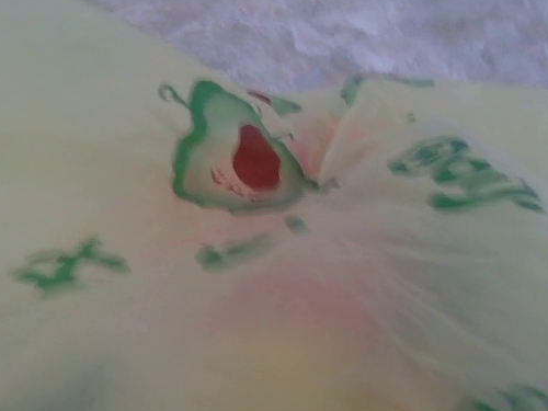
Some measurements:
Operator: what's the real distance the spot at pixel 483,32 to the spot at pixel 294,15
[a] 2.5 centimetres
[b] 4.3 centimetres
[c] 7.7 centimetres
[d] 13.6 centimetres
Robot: [d] 13.6 centimetres
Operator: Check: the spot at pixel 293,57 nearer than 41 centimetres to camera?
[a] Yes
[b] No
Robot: [a] Yes
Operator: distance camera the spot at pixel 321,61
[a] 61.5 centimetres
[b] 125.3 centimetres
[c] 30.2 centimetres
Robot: [c] 30.2 centimetres
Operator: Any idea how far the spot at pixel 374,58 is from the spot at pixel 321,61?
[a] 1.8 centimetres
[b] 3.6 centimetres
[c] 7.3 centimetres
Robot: [b] 3.6 centimetres
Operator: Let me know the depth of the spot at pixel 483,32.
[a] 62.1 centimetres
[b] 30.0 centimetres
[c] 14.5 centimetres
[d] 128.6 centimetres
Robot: [b] 30.0 centimetres
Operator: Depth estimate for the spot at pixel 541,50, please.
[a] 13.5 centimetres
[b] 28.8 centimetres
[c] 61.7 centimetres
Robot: [b] 28.8 centimetres
